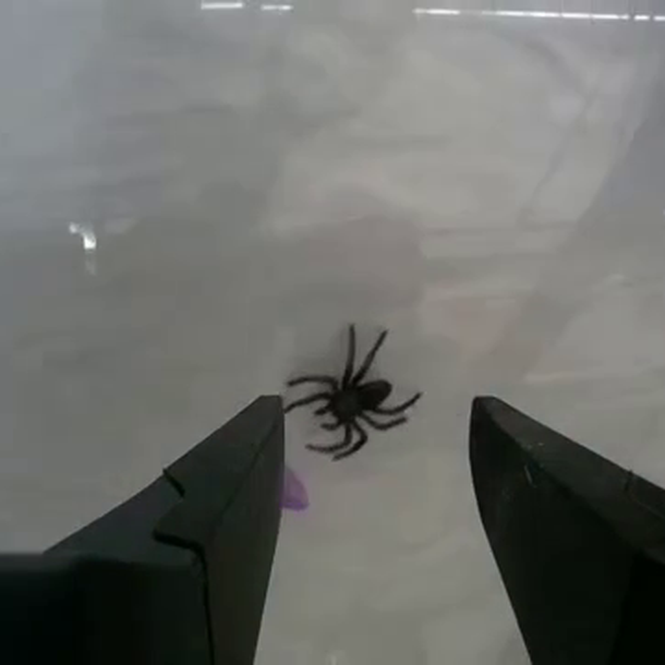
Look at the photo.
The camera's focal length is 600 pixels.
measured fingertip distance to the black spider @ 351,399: 4 centimetres.
